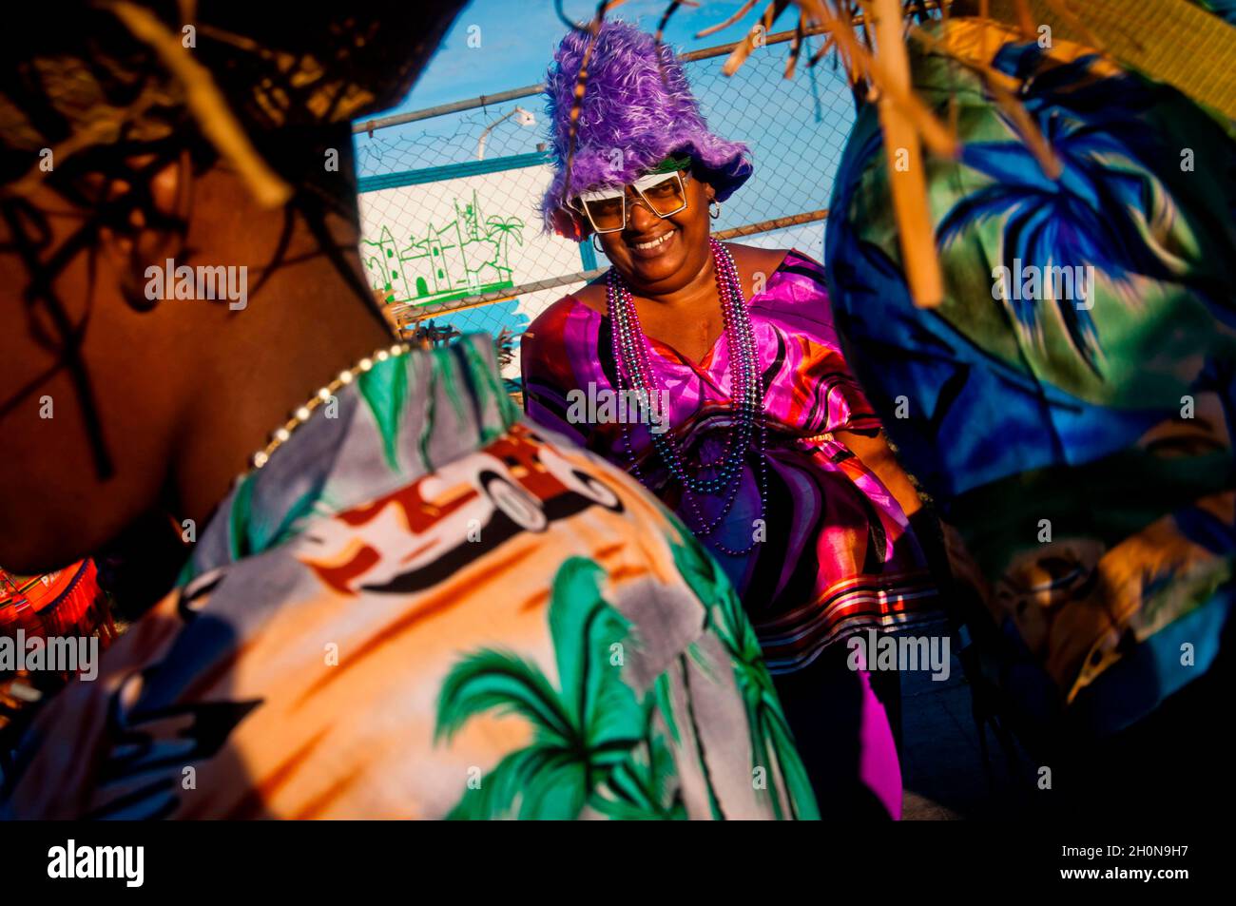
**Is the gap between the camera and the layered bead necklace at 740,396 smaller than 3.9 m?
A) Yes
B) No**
A

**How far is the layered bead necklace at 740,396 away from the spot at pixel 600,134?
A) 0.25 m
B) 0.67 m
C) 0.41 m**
C

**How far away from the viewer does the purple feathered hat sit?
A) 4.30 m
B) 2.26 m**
B

